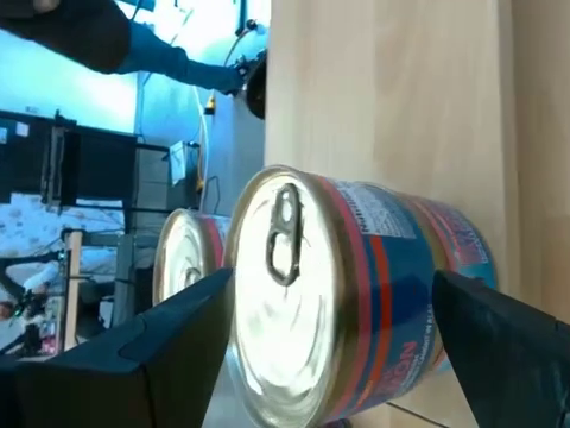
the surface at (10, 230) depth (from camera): 3.82 meters
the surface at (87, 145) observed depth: 2.81 meters
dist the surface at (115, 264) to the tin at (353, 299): 3.08 meters
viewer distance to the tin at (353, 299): 0.10 meters
